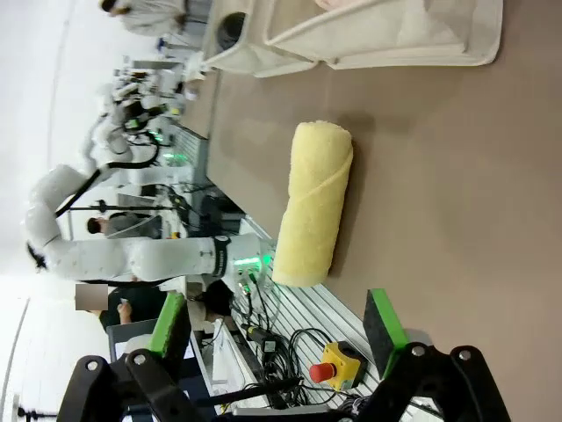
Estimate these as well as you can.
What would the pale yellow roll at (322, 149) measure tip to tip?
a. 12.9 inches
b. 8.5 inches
b.

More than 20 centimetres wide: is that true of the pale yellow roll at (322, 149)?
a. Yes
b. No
b.

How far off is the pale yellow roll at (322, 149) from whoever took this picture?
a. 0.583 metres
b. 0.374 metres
b.

